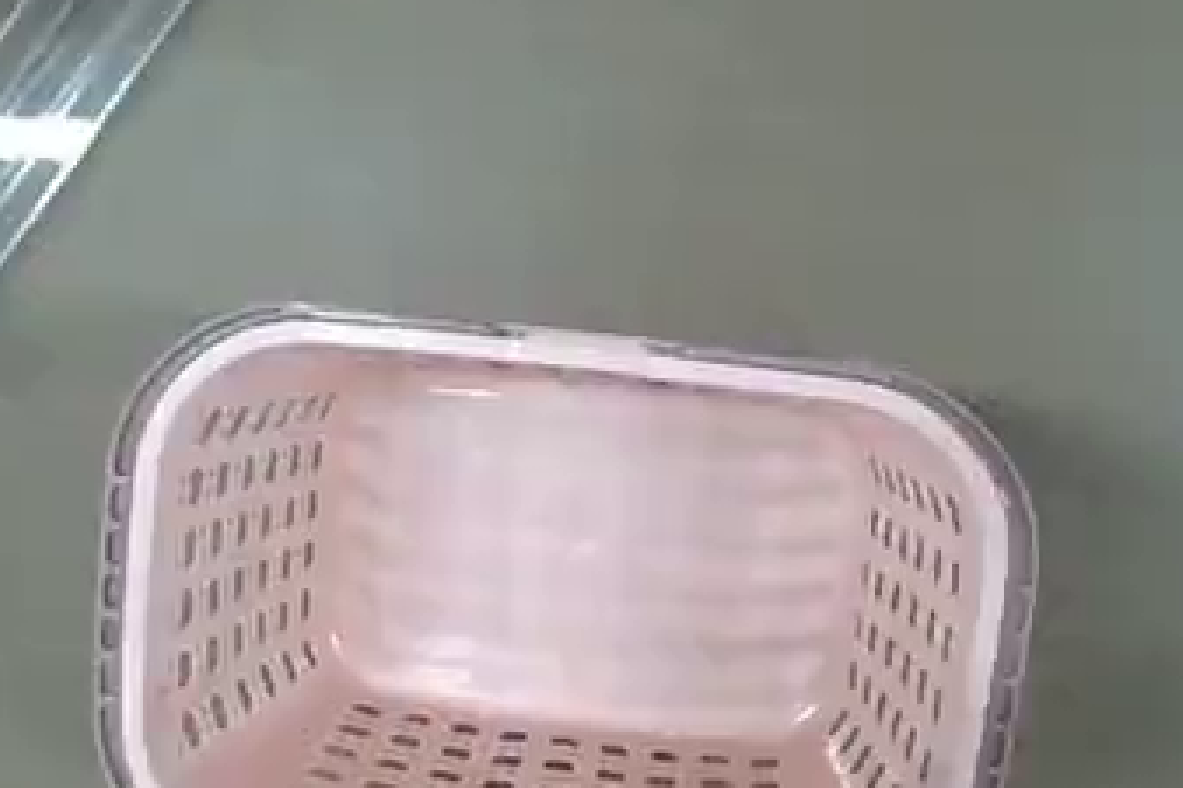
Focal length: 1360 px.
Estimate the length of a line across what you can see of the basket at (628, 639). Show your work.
Physical span: about 29.6 cm
Opposite edges: (106, 571), (1015, 692)
Apparent span = sqrt((1015 - 106)^2 + (692 - 571)^2) = 917 px
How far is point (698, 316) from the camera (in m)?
0.594
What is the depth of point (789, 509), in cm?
59.6
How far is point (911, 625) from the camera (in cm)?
50.9
